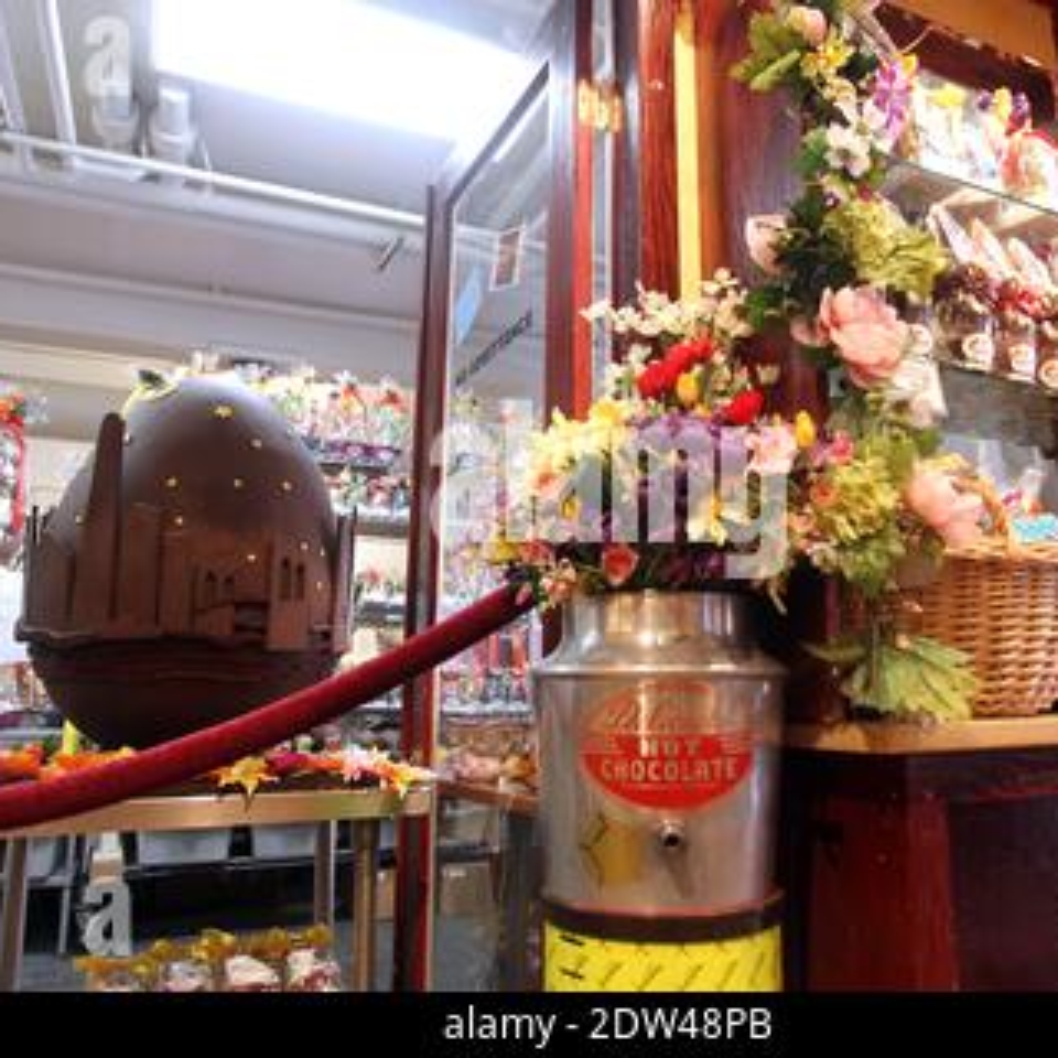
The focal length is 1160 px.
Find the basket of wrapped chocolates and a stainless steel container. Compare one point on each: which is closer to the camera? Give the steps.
Basket of wrapped chocolates: at (223, 963), depth ≈ 188.7 cm
Stainless steel container: at (659, 758), depth ≈ 171.0 cm
Compare the depths: 171.0 < 188.7
Answer: stainless steel container
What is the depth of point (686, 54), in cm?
238.3
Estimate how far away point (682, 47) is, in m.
2.384
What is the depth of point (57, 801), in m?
1.577
